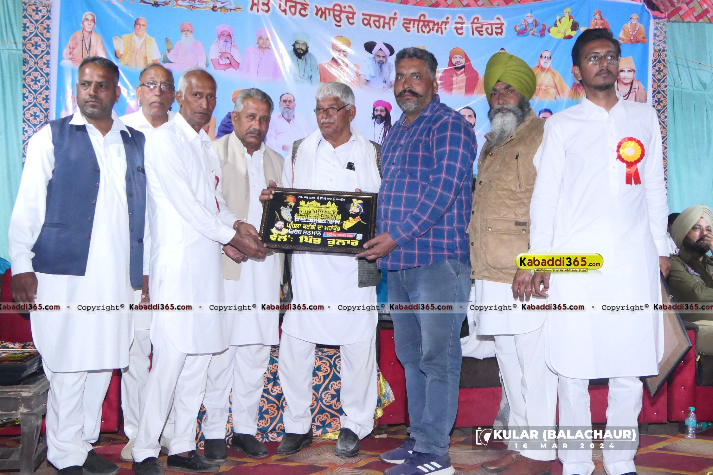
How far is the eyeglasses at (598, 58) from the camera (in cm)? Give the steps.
Opposite edges: (586, 60), (619, 58)
True span ≈ 13.0 cm
Span in the image = √((619 − 586)² + (60 − 58)²) = 33 px
Focal length ≈ 870 px
Depth = focal length × true span / span in the image = 870 × 13.0 / 33 = 342.7 cm
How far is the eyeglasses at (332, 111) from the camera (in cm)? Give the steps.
Opposite edges: (313, 110), (350, 106)
True span ≈ 16.2 cm
Span in the image = √((350 − 313)² + (110 − 106)²) = 37 px
Depth = focal length × true span / span in the image = 870 × 16.2 / 37 = 380.9 cm
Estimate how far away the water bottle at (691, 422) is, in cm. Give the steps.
Opposite edges: (691, 406), (690, 438)
True span ≈ 15.8 cm
Span in the image = √((691 − 690)² + (438 − 406)²) = 32 px
Depth = focal length × true span / span in the image = 870 × 15.8 / 32 = 429.6 cm
